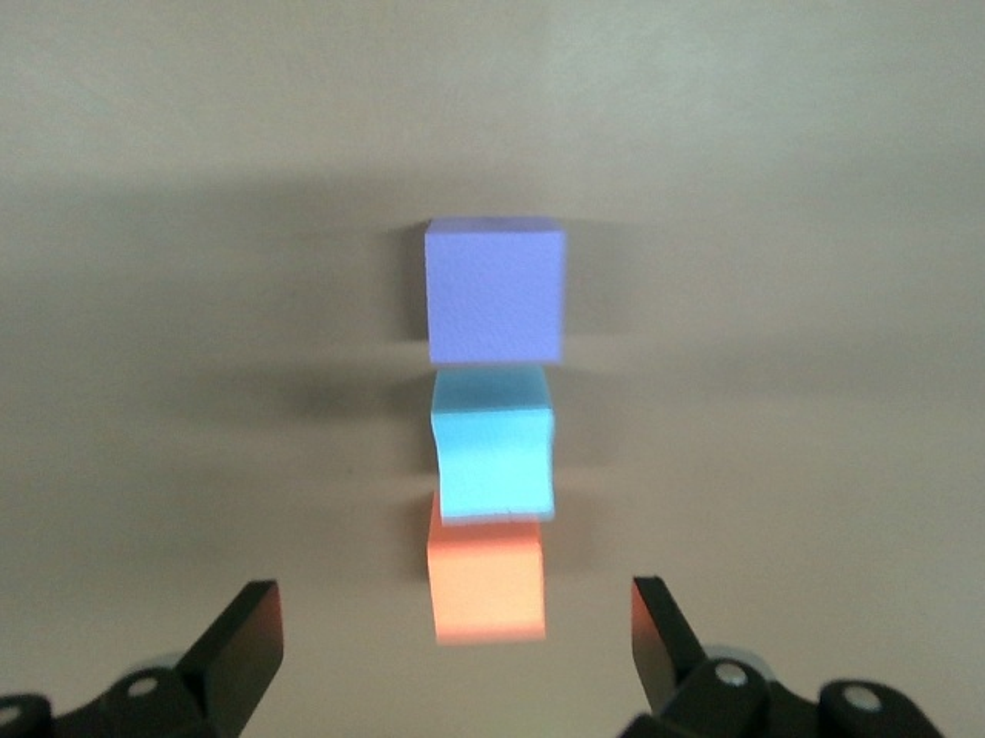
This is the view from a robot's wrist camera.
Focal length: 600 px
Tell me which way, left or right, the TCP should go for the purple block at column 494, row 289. right
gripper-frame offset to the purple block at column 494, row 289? right: 1.1 cm / up: 8.3 cm / forward: 10.0 cm
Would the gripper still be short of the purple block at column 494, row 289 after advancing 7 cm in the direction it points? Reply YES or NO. YES
